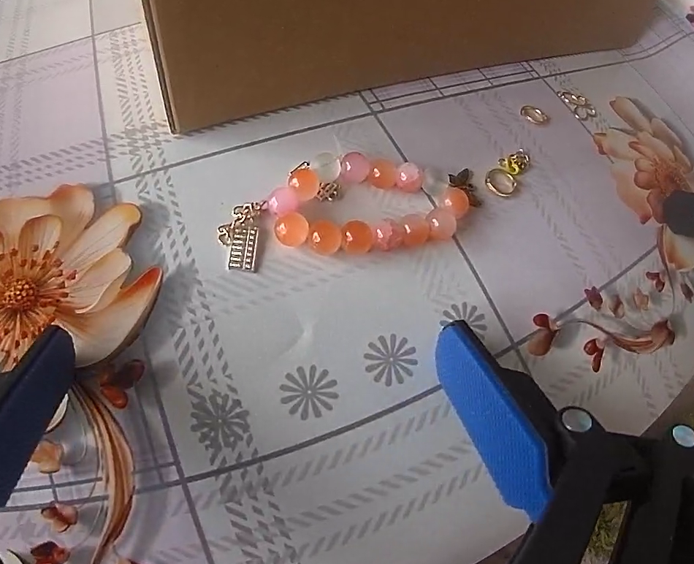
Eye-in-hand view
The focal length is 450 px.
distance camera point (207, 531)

9.6 cm

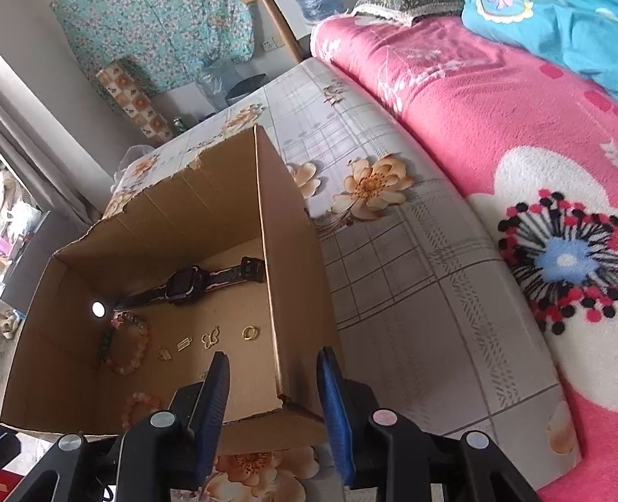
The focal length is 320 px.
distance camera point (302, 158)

39.2 cm

